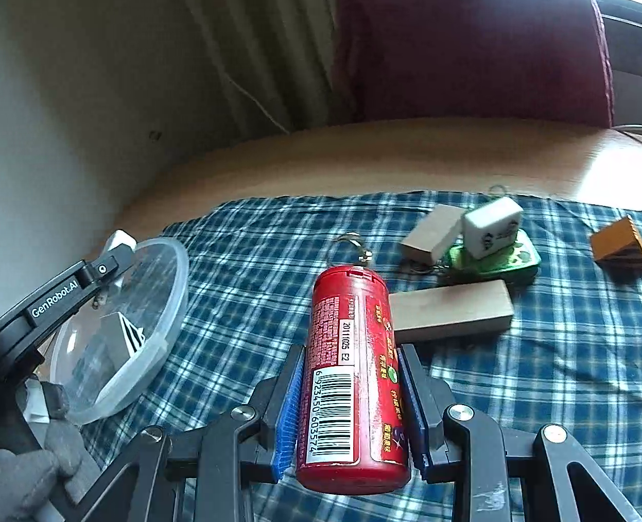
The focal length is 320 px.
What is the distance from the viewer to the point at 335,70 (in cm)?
51.2

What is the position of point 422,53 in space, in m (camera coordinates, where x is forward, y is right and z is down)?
(0.397, 0.150, -0.328)

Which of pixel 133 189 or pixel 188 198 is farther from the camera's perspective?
pixel 133 189

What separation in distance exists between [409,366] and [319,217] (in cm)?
23.1

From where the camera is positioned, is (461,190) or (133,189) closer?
(461,190)

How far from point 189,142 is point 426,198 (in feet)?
2.112

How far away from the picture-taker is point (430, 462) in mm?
62

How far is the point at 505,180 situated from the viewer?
26.7 centimetres

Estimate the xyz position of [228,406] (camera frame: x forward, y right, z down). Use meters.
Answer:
(0.197, -0.066, 0.101)

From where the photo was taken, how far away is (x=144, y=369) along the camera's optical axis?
0.672 ft

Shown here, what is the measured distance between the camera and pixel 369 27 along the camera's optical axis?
41.5 cm

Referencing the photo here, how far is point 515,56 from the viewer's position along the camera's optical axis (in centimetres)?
31.7

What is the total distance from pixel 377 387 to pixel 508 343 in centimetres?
12.3

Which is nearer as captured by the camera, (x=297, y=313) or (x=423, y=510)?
(x=423, y=510)

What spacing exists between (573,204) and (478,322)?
172mm

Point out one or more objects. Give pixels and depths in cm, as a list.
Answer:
- red canister (353,371): 9.2 cm
- checked cloth (610,371): 11.9 cm

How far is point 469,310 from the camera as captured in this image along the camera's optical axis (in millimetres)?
174

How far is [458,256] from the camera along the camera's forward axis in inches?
7.95
